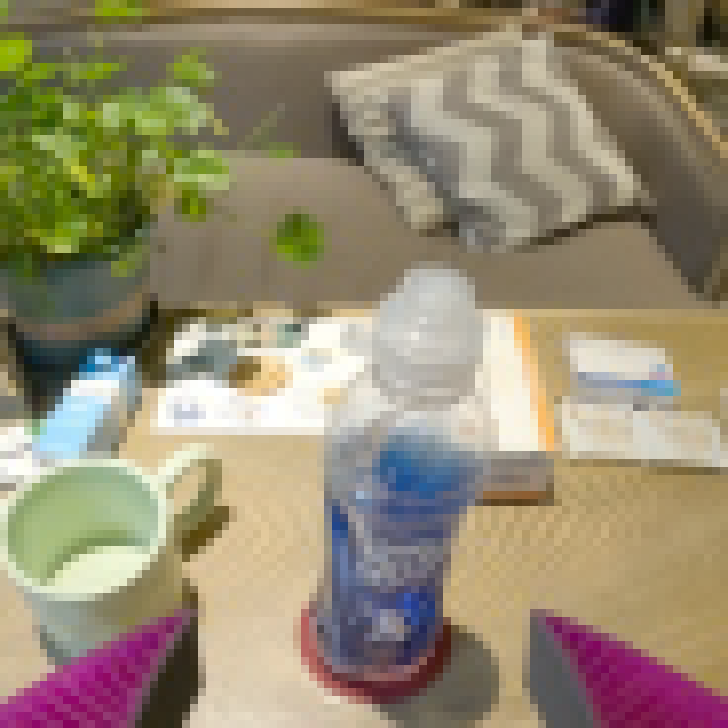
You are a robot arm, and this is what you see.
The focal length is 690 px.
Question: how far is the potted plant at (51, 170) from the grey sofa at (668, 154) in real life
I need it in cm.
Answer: 116.0

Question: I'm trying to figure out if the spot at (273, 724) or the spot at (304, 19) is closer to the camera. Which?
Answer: spot at (273, 724)

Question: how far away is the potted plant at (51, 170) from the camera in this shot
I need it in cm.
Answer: 44.5

